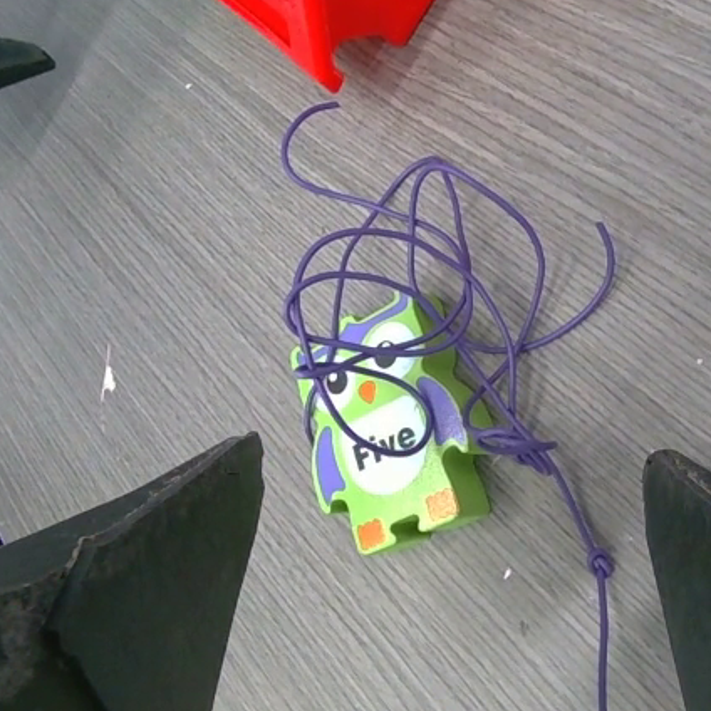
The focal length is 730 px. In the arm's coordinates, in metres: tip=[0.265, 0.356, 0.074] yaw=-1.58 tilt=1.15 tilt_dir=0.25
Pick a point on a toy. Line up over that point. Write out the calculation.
Toy: pixel (408, 495)
Spot straight below the gripper: (554, 477)
Gap right in the image ≈ -0.037 m
Gap up in the image ≈ -0.005 m
Image right, in the arm's axes = (cos(yaw), sin(yaw)) = (cos(-1.58), sin(-1.58)) = (-0.009, -1.000)
Image up, in the arm's axes = (-sin(yaw), cos(yaw)) = (1.000, -0.009)
Move = gap right × image right + gap up × image up = -0.037 × (-0.009, -1.000) + (-0.005) × (1.000, -0.009) = (-0.005, 0.037) m
Target = tip + move = (0.265, 0.356) + (-0.005, 0.037) = (0.260, 0.393) m
Length of the move = √((-0.005)² + 0.037²) = 0.037 m
Lined up before moving (within 0.02 m)? 0.037 ≥ 0.02, so no
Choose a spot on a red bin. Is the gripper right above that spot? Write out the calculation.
Red bin: pixel (309, 9)
Spot straight below the gripper: (554, 477)
Gap right in the image ≈ -0.051 m
Gap up in the image ≈ 0.132 m
Image right, in the arm's axes = (cos(yaw), sin(yaw)) = (cos(-1.58), sin(-1.58)) = (-0.009, -1.000)
Image up, in the arm's axes = (-sin(yaw), cos(yaw)) = (1.000, -0.009)
Move = gap right × image right + gap up × image up = -0.051 × (-0.009, -1.000) + 0.132 × (1.000, -0.009) = (0.132, 0.050) m
Target = tip + move = (0.265, 0.356) + (0.132, 0.050) = (0.397, 0.406) m
Length of the move = √(0.132² + 0.050²) = 0.141 m
Lined up (within 0.02 m)? 0.141 ≥ 0.02, so no
